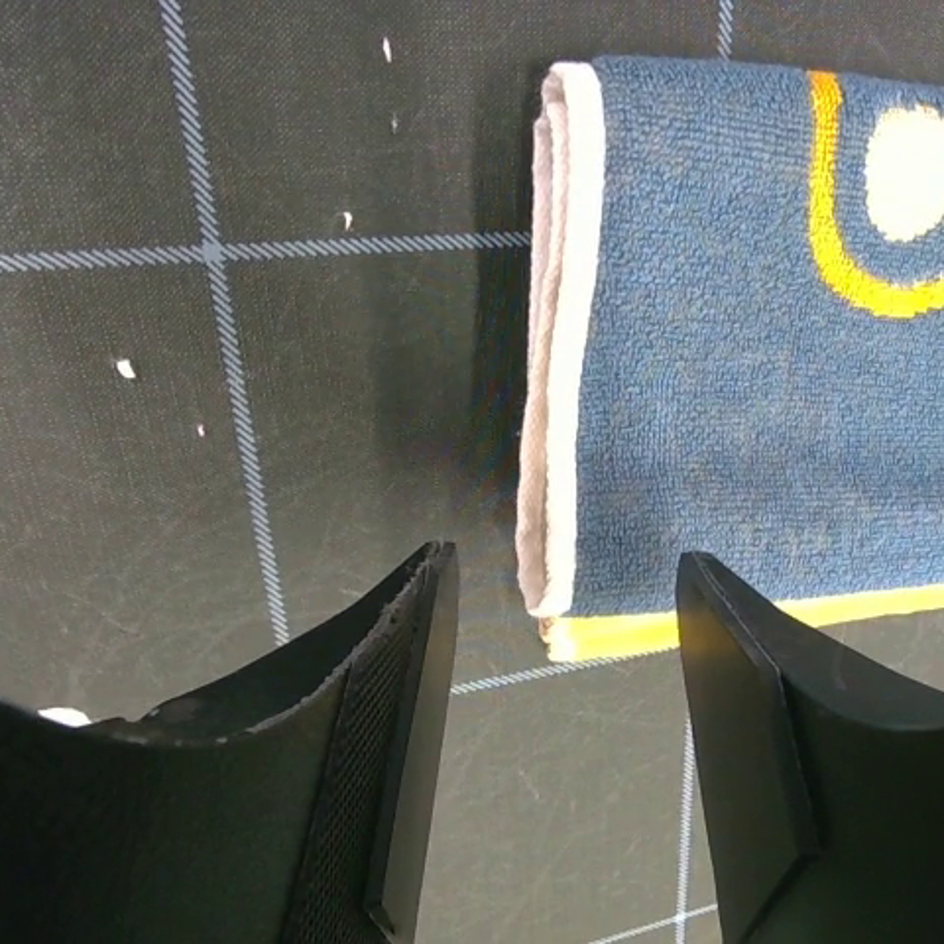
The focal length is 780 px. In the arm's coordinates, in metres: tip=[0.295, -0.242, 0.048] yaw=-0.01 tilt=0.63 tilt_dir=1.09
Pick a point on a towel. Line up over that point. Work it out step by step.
Towel: at (872, 335)
Spot straight below the gripper: (558, 560)
Error right in the image: about 0.076 m
Error up in the image: about 0.041 m
Image right, in the arm's axes = (cos(yaw), sin(yaw)) = (cos(-0.01), sin(-0.01)) = (1.000, -0.010)
Image up, in the arm's axes = (-sin(yaw), cos(yaw)) = (0.010, 1.000)
Move = error right * image right + error up * image up = 0.076 * (1.000, -0.010) + 0.041 * (0.010, 1.000) = (0.076, 0.040) m
Target = tip + move = (0.295, -0.242) + (0.076, 0.040) = (0.371, -0.202) m
Length of the move = sqrt(0.076^2 + 0.040^2) = 0.086 m
Lined up already (within 0.02 m)? 0.086 >= 0.02, so no
